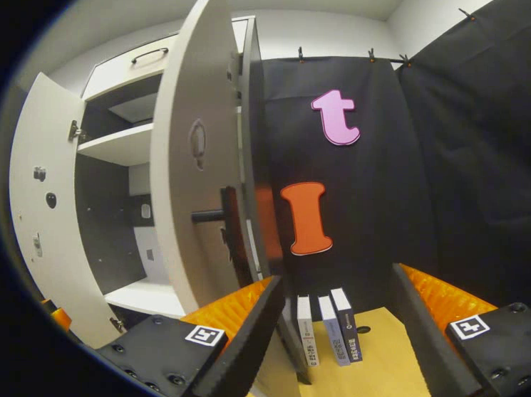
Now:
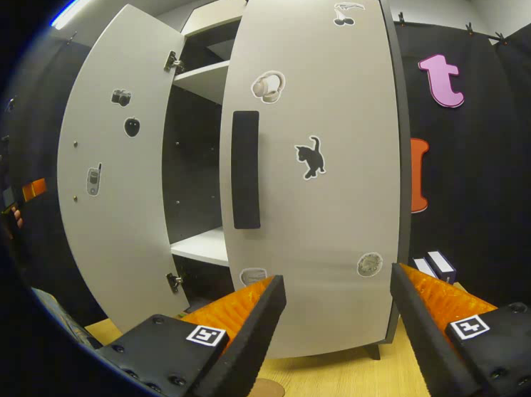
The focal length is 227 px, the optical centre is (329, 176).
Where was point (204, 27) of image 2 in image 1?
[105, 90]
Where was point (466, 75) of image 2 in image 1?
[363, 108]
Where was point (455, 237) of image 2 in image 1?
[364, 271]
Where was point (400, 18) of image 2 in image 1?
[299, 53]
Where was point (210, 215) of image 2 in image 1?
[130, 270]
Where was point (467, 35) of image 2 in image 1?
[368, 63]
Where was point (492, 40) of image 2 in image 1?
[395, 64]
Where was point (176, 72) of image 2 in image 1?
[79, 141]
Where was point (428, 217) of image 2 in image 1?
[331, 255]
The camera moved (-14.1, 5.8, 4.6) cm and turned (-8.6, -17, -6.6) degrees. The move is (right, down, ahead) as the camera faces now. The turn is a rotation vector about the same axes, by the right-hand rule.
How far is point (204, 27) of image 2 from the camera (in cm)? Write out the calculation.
Same point in image 1: (105, 90)
Lens distortion: too large to triangulate
Estimated depth ~ 39.7 cm
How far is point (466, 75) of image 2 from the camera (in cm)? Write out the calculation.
Same point in image 1: (363, 108)
Lens distortion: too large to triangulate
Estimated depth ~ 79.5 cm
